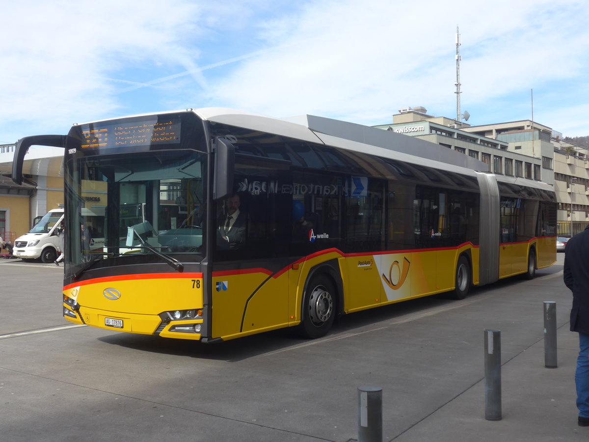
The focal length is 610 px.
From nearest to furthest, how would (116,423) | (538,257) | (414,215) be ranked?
(116,423) < (414,215) < (538,257)

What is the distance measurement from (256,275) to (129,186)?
1945mm

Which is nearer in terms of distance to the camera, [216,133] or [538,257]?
[216,133]

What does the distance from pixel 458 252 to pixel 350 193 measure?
17.6 ft

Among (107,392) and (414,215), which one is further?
(414,215)

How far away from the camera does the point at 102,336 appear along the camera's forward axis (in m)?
9.36

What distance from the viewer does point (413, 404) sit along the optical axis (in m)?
5.88

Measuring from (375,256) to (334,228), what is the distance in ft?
5.03

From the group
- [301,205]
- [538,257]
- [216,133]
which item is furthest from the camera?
[538,257]

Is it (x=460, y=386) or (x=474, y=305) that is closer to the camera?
(x=460, y=386)

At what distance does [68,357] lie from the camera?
25.7 feet

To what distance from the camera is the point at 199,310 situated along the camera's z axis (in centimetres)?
709

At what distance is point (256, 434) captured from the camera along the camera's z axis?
4.98 m

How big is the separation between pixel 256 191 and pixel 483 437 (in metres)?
4.14

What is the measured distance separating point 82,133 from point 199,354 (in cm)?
331

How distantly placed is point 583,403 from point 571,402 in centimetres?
90

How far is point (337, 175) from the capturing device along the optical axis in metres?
9.60

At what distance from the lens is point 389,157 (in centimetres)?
1138

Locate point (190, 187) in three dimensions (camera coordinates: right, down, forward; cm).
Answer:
(-124, -39, 720)

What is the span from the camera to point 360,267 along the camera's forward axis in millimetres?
10148

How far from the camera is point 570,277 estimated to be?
532 centimetres

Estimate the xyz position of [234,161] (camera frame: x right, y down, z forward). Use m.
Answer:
(-0.68, -0.67, 6.87)

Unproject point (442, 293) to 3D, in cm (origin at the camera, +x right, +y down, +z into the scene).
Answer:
(379, 185, 1549)
